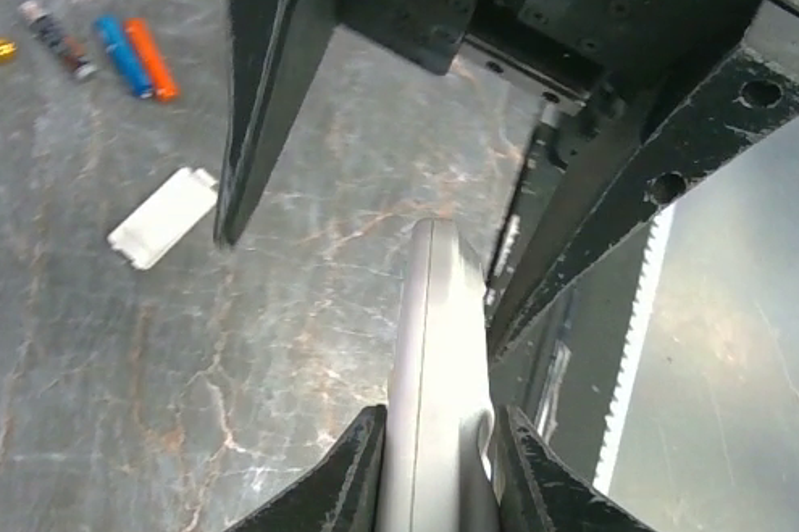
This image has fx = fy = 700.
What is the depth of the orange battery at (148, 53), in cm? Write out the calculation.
Actual size ≈ 4.5 cm
Opposite edges: (131, 17), (170, 99)
Size in the image = sqrt((170 - 131)^2 + (99 - 17)^2) = 91 px
Distance from the camera = focal length * actual size / size in the image = 700 * 4.5 / 91 = 34.6 cm
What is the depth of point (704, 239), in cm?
55.0
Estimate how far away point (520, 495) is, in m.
0.09
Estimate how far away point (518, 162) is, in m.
0.47
